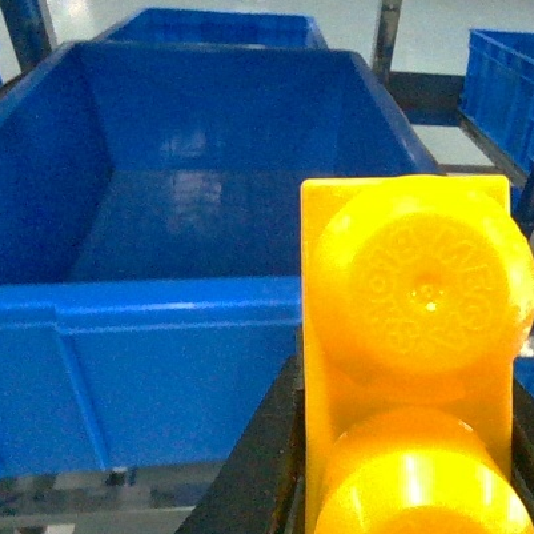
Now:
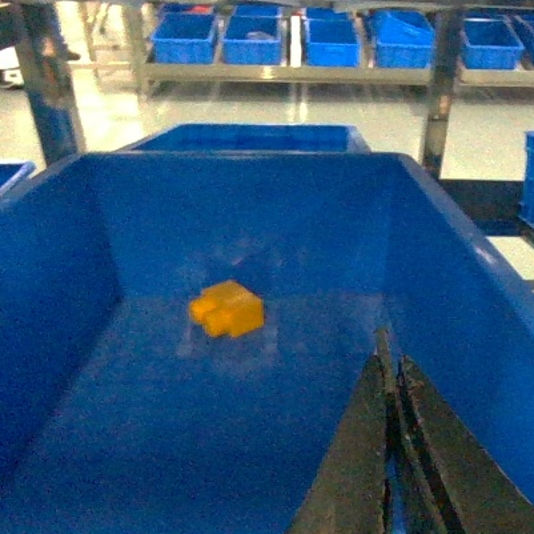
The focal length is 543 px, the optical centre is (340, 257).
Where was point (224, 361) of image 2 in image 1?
[206, 220]
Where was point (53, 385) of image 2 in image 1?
[74, 237]
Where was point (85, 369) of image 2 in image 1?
[94, 227]
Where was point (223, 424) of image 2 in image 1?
[209, 266]
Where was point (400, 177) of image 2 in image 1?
[350, 75]
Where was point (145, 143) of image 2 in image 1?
[118, 29]
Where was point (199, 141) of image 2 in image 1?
[165, 27]
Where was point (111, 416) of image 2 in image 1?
[122, 260]
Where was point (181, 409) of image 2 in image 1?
[176, 256]
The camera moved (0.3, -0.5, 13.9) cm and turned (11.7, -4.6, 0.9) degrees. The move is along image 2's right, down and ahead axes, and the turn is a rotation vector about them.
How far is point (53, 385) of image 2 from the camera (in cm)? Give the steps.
In image 1: (74, 237)
Lens distortion: small
Without the rotation = (74, 237) rotated by (-11.7, 4.6, -0.9) degrees = (124, 351)
Disparity in x = 124 − 53 = 71 px
Pixels from centre = 124 − 340 = -216 px
Depth = (focal length × move right − pixels from centre × move ahead) ÷ disparity = (543 × 0.3 − (-216) × 13.9) ÷ 71 = (162.9 − (-3002.4)) ÷ 71 = 3165.3 ÷ 71 = 44.6 cm
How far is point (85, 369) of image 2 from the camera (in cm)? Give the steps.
In image 1: (94, 227)
Lens distortion: small
Without the rotation = (94, 227) rotated by (-11.7, 4.6, -0.9) degrees = (143, 341)
Disparity in x = 143 − 85 = 58 px
Pixels from centre = 143 − 340 = -197 px
Depth = (focal length × move right − pixels from centre × move ahead) ÷ disparity = (543 × 0.3 − (-197) × 13.9) ÷ 58 = (162.9 − (-2738.3)) ÷ 58 = 2901.2 ÷ 58 = 50.0 cm
